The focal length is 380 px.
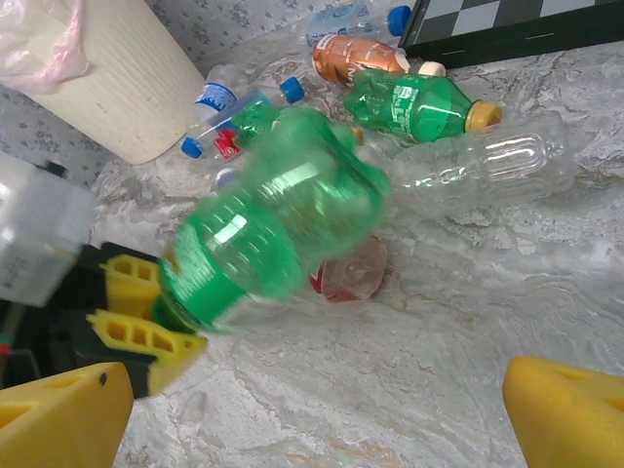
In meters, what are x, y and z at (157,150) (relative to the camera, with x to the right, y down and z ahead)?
(-0.276, -0.148, 0.671)

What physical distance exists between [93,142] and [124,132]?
26.5 cm

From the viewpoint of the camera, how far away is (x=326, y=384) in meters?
0.310

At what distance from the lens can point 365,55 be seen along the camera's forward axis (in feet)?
1.401

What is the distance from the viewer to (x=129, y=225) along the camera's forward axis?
608 millimetres

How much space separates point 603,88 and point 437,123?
0.138 metres

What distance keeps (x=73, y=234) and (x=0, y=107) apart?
2.494 feet

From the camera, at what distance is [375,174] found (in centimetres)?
15.5

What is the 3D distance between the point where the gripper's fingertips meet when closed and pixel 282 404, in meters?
0.253

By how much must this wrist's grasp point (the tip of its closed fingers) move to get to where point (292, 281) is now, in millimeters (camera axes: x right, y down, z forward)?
(-11, -14, 78)

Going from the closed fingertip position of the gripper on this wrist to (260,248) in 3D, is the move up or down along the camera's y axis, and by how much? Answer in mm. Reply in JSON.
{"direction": "up", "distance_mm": 30}

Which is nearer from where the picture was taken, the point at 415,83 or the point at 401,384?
the point at 401,384

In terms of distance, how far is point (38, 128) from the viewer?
74.3 centimetres

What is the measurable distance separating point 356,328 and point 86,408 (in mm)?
262

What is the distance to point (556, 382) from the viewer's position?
0.245 ft

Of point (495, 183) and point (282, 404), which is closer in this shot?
point (495, 183)

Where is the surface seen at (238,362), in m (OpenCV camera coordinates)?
(-0.072, 0.123, 0.365)

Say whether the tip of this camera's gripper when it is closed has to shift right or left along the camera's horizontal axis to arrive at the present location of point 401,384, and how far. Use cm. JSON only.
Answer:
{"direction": "right", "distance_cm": 6.4}

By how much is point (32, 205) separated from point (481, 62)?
421mm

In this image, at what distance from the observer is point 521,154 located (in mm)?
263

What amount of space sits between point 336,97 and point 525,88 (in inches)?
8.94

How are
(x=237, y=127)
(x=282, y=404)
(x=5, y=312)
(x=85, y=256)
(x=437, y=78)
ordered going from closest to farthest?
1. (x=5, y=312)
2. (x=85, y=256)
3. (x=282, y=404)
4. (x=437, y=78)
5. (x=237, y=127)

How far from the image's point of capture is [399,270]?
329mm

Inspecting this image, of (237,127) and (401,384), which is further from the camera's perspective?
(237,127)

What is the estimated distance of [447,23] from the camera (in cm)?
40.1

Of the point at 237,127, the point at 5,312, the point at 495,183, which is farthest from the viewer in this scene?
the point at 237,127

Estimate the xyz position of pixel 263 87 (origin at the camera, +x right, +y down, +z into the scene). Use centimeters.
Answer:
(-8.1, -24.0, 61.8)
